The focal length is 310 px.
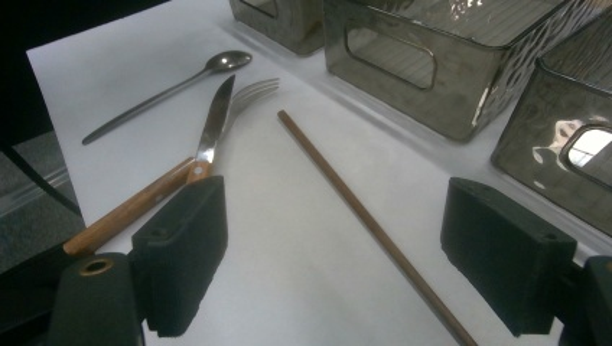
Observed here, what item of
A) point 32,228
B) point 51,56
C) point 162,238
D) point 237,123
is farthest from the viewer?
point 32,228

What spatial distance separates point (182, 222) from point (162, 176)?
0.169 m

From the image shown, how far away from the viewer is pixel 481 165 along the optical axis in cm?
21.5

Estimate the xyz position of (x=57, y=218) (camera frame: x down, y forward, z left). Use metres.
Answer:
(0.155, 1.090, 0.870)

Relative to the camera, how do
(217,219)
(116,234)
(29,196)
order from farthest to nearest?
(29,196) > (116,234) > (217,219)

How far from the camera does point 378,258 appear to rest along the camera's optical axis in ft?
0.595

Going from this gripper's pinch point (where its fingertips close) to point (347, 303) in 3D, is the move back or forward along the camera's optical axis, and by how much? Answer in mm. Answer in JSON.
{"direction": "forward", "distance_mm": 56}

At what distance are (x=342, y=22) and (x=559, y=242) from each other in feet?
0.739

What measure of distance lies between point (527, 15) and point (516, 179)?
0.763ft

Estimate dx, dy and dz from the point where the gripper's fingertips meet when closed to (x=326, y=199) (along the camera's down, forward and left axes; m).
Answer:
(0.009, 0.099, -0.006)

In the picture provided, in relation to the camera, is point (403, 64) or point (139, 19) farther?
point (139, 19)

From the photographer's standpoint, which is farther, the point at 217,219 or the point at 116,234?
the point at 116,234

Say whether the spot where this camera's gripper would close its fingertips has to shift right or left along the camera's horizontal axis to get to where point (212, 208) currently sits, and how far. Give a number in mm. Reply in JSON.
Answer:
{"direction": "left", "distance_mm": 35}

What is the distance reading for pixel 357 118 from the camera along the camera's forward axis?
25.8 centimetres

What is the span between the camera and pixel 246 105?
0.926 ft

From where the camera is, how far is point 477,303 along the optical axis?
0.527ft

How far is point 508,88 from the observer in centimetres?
21.5

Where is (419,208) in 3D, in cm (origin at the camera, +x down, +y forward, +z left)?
(2.2, 19.9, -7.3)

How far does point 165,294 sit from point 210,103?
0.253 metres

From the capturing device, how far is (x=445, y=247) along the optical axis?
0.334 feet

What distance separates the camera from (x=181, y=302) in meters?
0.069

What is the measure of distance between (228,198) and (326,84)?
143 mm

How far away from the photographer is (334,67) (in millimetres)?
289

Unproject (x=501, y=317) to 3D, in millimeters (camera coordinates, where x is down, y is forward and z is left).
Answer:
(35, 77, -49)

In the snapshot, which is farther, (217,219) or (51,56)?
(51,56)

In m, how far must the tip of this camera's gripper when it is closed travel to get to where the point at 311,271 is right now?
0.084

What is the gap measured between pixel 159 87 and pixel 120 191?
5.19 inches
